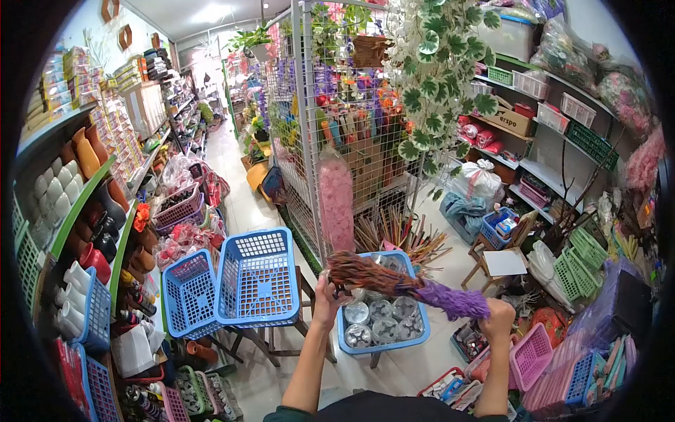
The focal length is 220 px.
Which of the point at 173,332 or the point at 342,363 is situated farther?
the point at 342,363

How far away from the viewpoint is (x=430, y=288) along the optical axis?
366 mm

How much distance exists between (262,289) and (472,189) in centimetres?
202.6

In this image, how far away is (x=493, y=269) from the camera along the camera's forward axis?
1.154 m

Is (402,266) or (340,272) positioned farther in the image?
(402,266)

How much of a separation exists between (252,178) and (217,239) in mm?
1005

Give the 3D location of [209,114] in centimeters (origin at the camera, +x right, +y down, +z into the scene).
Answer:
(-378.4, -269.2, 486.8)

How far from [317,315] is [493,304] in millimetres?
366

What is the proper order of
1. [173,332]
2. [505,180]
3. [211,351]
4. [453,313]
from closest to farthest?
[453,313]
[173,332]
[211,351]
[505,180]

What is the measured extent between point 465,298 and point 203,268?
118.3 centimetres

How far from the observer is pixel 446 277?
6.294 ft

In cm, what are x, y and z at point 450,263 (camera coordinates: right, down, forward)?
(106.4, 53.3, 188.1)

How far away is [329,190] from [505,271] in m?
1.289

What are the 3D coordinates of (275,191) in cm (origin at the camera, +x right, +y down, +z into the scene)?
(-56.3, -14.9, 174.8)

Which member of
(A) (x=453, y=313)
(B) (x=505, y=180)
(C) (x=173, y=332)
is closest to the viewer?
(A) (x=453, y=313)

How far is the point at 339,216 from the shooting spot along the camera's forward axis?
0.990m

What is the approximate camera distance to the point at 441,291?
358 millimetres

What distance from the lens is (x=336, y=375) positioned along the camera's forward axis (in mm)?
1057

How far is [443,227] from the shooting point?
206.3 centimetres

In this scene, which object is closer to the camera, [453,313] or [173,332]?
[453,313]

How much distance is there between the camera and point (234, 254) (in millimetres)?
879

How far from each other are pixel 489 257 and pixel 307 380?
1.434 metres

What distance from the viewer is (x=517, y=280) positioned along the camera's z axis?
4.025 ft
